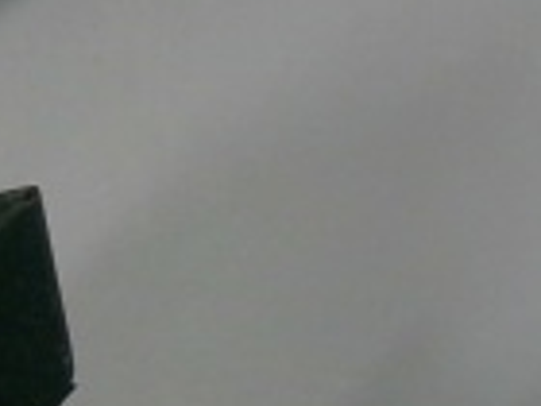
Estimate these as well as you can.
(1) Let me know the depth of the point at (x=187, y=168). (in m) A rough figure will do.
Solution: About 0.17 meters
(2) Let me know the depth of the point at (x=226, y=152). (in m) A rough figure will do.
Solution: About 0.17 meters
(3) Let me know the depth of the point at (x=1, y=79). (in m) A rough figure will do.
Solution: About 0.19 meters
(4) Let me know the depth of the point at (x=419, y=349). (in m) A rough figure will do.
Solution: About 0.14 meters
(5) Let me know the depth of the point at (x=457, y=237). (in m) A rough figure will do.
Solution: About 0.15 meters
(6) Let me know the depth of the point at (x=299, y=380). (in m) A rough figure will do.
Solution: About 0.14 meters
